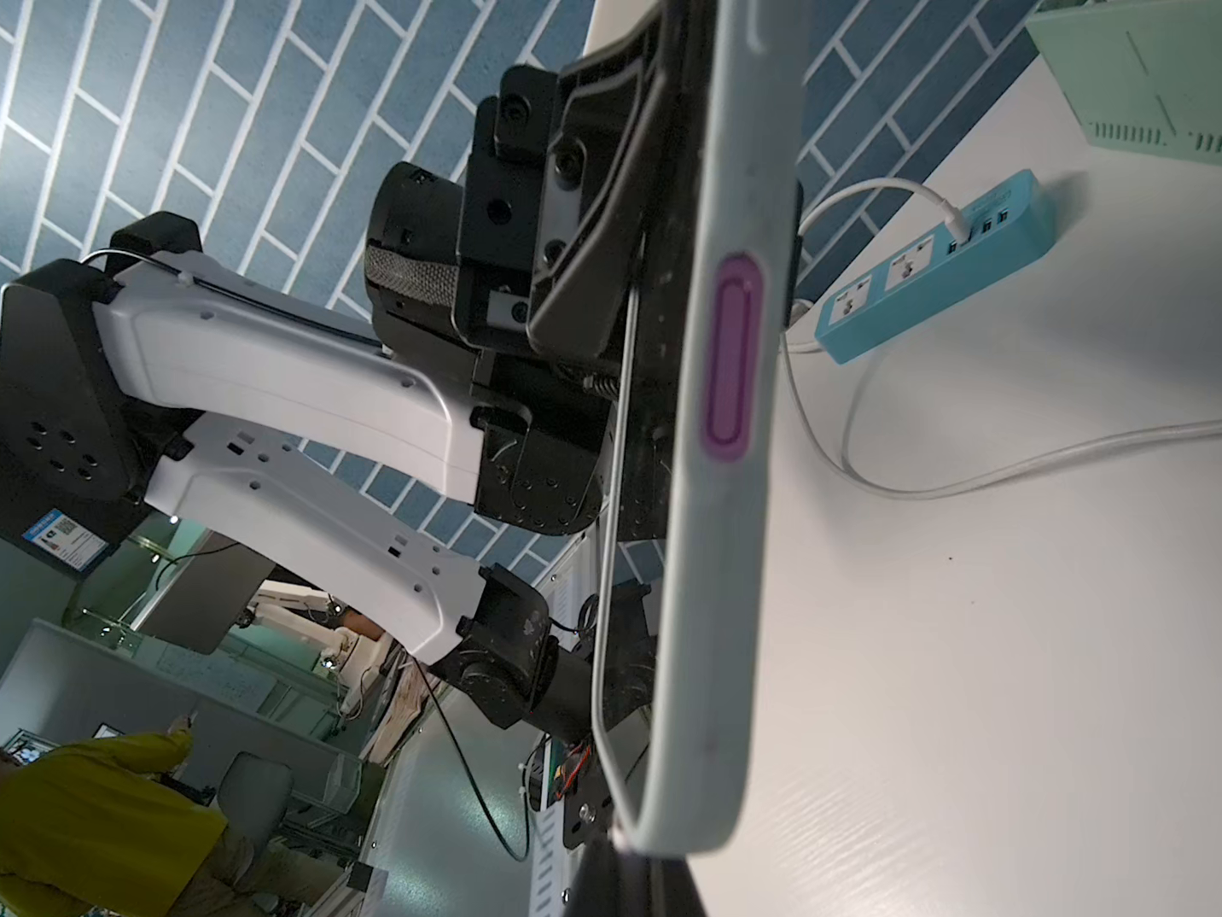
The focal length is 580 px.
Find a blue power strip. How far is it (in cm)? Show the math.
Pixel: (937, 271)
Opposite edges: (914, 241), (954, 303)
Apparent size = sqrt((954 - 914)^2 + (303 - 241)^2) = 74 px
True size ≈ 5.2 cm
Distance = focal length * true size / apparent size = 580 * 5.2 / 74 = 40.8 cm
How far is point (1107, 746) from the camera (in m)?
0.204
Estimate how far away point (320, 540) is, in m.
0.389
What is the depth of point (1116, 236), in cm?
31.6
